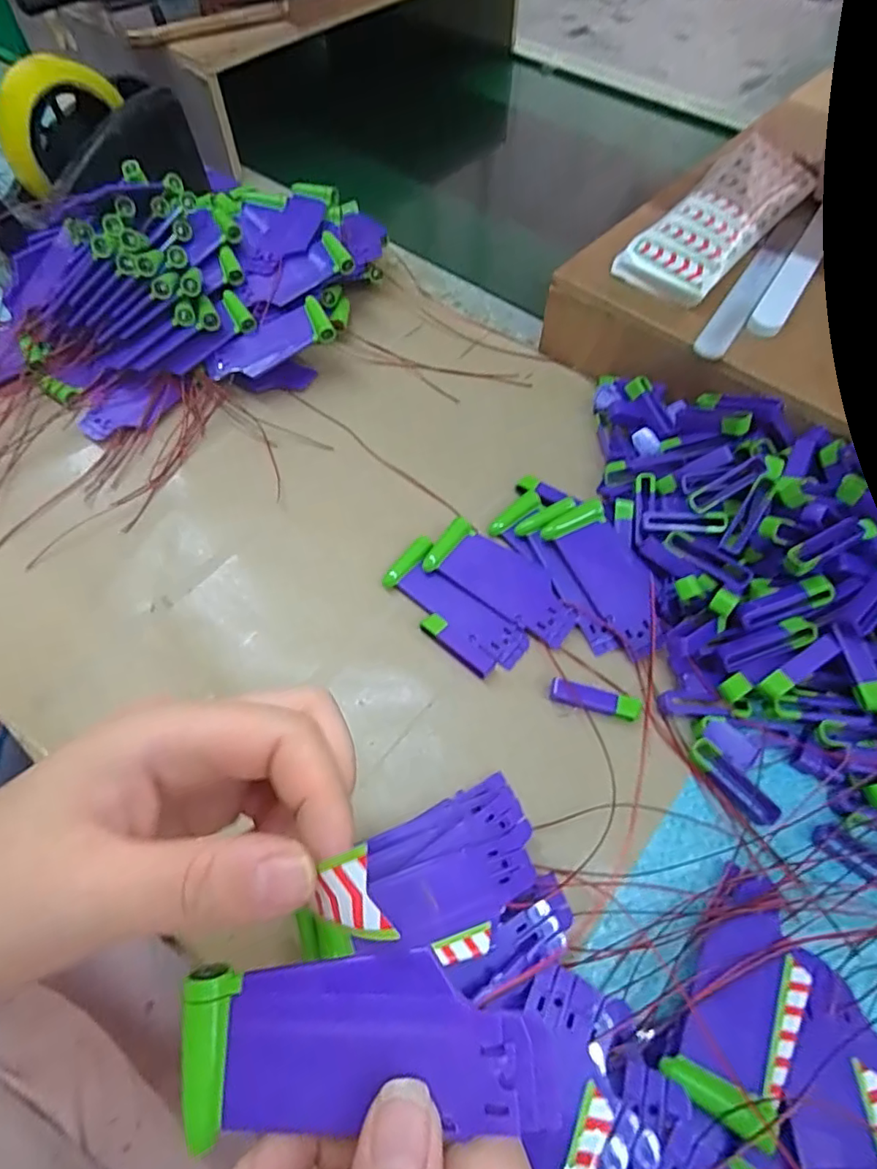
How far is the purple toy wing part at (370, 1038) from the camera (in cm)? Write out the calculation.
Edge pixels: (181, 1060), (572, 1043)
True size ≈ 9.3 cm
Size in pixels = sqrt((572 - 181)^2 + (1060 - 1043)^2) = 391 px
Focal length ≈ 570 px
Distance = focal length * true size / size in pixels = 570 * 9.3 / 391 = 13.6 cm
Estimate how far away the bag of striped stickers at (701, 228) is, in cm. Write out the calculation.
Edge pixels: (645, 290), (786, 153)
True size ≈ 13.6 cm
Size in pixels = sqrt((786 - 645)^2 + (290 - 153)^2) = 197 px
Distance = focal length * true size / size in pixels = 570 * 13.6 / 197 = 39.4 cm
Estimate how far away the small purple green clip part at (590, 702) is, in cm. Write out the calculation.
Edge pixels: (549, 688), (642, 712)
True size ≈ 5.0 cm
Size in pixels = sqrt((642 - 549)^2 + (712 - 688)^2) = 96 px
Distance = focal length * true size / size in pixels = 570 * 5.0 / 96 = 29.7 cm
